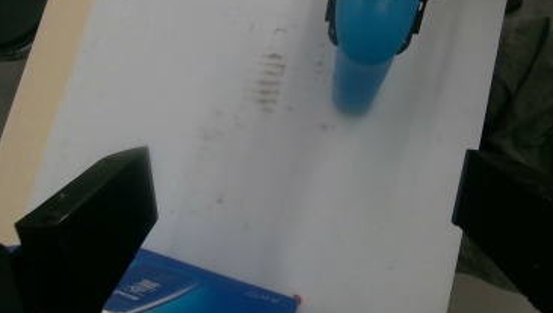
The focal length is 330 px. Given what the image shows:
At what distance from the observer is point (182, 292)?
280 mm

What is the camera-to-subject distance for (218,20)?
40.3 centimetres

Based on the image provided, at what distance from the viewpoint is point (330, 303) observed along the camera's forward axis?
1.130ft

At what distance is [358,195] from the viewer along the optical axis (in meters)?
0.355

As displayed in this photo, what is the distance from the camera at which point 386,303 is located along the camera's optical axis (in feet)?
1.107

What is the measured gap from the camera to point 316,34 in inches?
15.10

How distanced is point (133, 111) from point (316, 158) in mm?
233

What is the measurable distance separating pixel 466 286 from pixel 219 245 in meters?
0.858

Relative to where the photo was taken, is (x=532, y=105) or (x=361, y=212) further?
(x=532, y=105)

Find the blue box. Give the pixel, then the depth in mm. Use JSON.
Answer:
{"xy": [200, 301], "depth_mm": 273}

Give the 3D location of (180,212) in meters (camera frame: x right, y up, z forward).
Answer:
(-0.111, -0.065, 0.378)

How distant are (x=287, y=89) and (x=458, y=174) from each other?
0.205m

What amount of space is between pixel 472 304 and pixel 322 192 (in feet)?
2.742

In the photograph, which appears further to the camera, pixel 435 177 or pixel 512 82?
pixel 512 82

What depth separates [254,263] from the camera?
35.9 cm

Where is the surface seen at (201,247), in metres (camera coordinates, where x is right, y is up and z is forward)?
(-0.084, -0.102, 0.370)

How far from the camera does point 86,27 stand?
42.8cm
